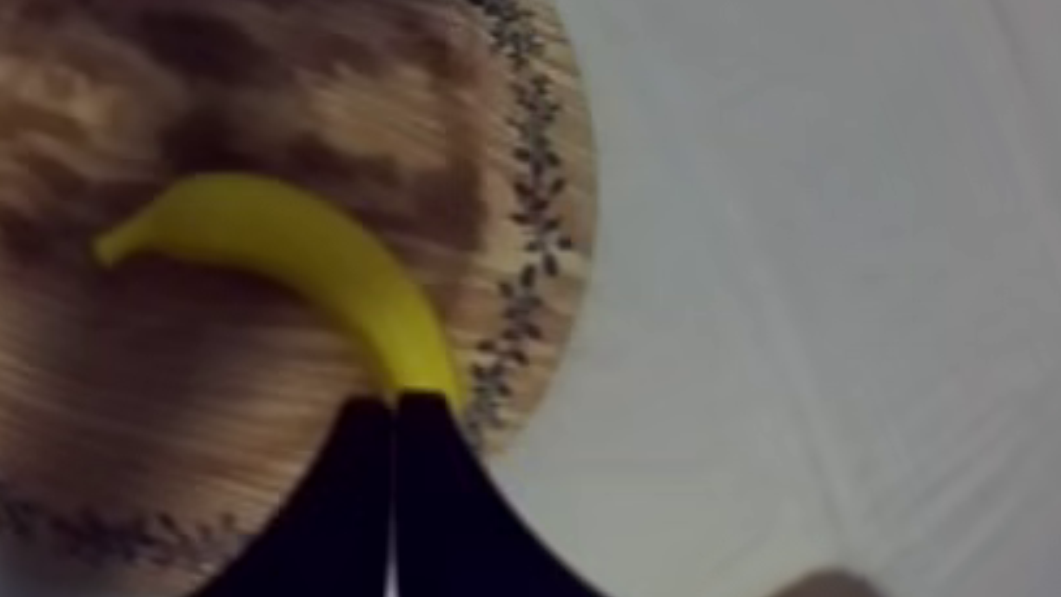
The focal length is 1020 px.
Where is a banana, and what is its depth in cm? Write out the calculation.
Pixel: (295, 254)
Edge pixels: (151, 201), (447, 344)
Size in pixels = √((447 − 151)² + (344 − 201)²) = 329 px
True size ≈ 11.3 cm
Depth = focal length × true size ÷ size in pixels = 1020 × 11.3 ÷ 329 = 35.0 cm
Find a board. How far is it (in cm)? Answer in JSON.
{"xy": [24, 144], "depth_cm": 34.7}
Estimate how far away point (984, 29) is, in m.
0.450
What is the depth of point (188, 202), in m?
0.339
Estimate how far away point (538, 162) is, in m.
0.383
